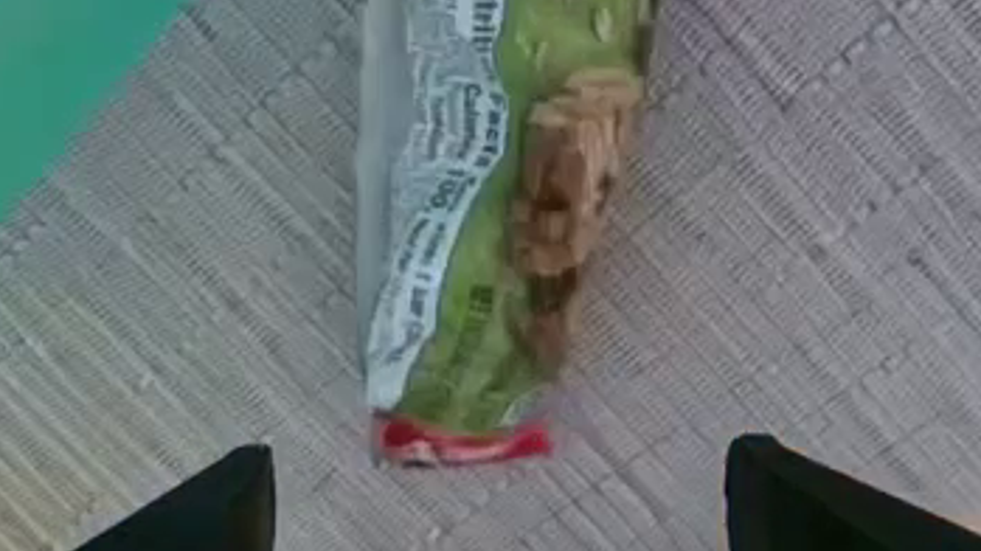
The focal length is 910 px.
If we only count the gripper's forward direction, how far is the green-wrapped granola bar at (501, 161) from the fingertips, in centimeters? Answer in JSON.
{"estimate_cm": 2.8}
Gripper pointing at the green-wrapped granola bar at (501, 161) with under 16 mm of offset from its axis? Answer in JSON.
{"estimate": false}
